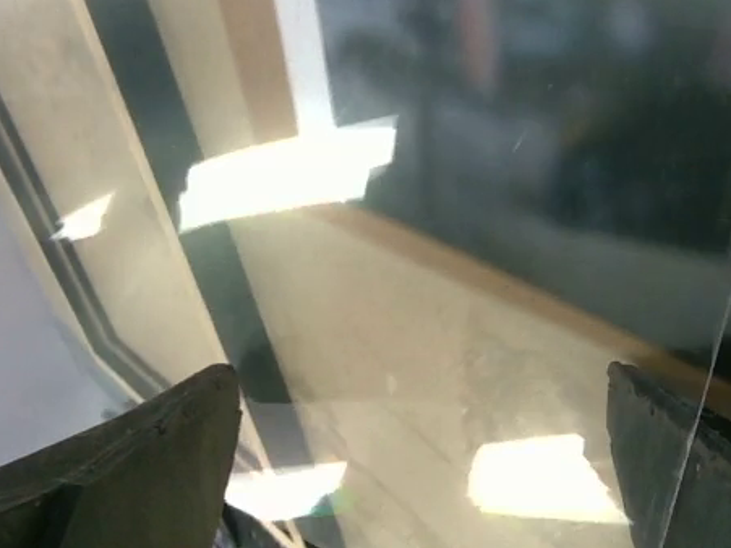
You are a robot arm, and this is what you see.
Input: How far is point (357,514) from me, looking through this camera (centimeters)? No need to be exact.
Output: about 34 centimeters
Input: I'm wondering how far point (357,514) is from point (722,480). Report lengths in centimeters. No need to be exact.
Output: about 28 centimeters
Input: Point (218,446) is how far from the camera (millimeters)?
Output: about 131 millimeters
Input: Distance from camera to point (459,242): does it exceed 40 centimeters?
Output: no
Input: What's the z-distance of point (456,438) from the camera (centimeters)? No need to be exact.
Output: about 23 centimeters
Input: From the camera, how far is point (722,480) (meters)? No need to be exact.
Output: about 0.08 meters
